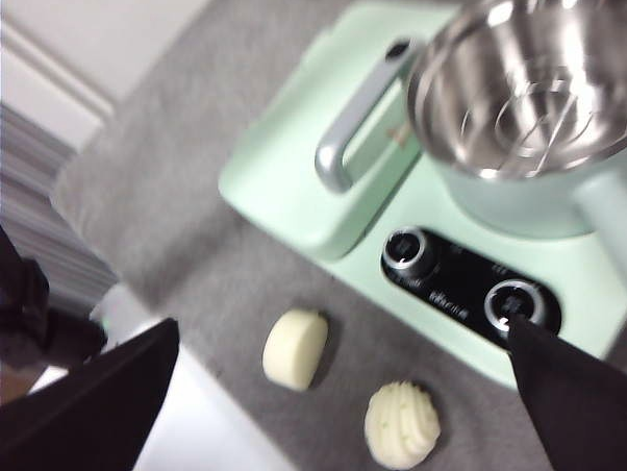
After a 90-degree clockwise rotation of the image, is the smooth bun at 294,349 positioned above or below the ridged bun at 401,425? -> Above
Quick one: tapping the ridged bun at 401,425 to move it farther from the smooth bun at 294,349. left or right side, as seen in the image? -> Left
